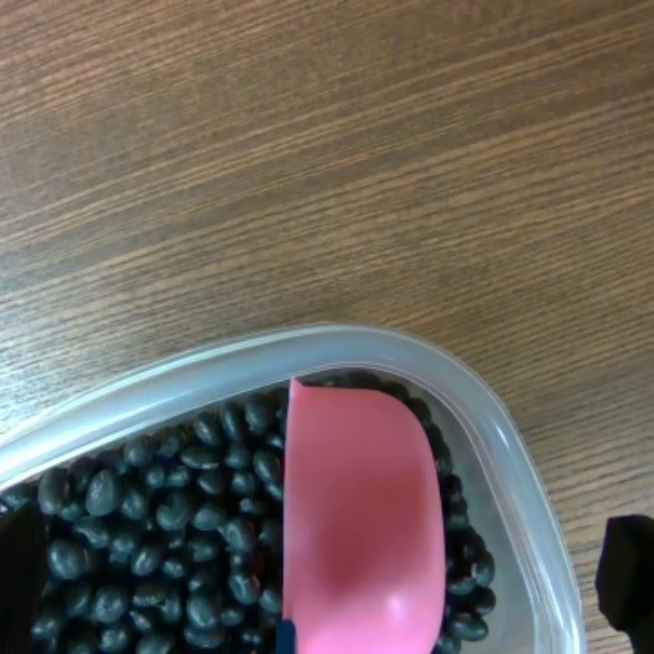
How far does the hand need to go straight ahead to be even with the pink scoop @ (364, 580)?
It's 0.021 m.
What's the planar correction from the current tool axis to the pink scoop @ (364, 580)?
Move the gripper 0.007 m right and 0.032 m down.
